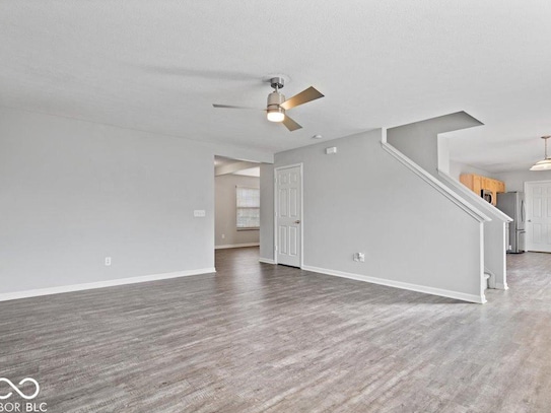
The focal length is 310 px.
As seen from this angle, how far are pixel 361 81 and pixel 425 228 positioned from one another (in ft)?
7.89

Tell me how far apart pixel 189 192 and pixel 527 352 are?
205 inches

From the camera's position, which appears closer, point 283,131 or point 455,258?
point 455,258

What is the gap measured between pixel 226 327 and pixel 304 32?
276cm

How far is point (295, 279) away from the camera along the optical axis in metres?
5.31

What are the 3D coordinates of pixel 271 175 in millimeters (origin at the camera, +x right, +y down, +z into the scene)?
(-78, -726, 7125)

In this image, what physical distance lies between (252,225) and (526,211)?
8.69 metres

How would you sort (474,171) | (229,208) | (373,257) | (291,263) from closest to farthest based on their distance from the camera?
(373,257), (291,263), (474,171), (229,208)

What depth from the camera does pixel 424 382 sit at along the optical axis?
2046 mm

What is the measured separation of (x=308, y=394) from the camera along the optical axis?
1950 millimetres

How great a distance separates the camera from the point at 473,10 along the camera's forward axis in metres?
2.04

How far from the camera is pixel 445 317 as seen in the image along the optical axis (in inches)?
131

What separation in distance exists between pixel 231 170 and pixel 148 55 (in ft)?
20.2

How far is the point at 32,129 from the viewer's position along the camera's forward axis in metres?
4.42

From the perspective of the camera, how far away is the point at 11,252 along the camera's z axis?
13.9 ft

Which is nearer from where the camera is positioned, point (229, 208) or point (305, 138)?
point (305, 138)

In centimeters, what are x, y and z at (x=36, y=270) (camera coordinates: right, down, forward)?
(-327, 88, 439)

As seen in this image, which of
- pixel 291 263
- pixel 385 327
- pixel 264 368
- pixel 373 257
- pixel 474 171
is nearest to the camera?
pixel 264 368

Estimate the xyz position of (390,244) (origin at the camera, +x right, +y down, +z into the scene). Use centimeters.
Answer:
(184, 60, 479)

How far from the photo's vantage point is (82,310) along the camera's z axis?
3.75 meters

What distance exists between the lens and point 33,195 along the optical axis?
173 inches

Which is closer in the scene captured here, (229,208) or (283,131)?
(283,131)

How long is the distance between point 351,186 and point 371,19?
339cm
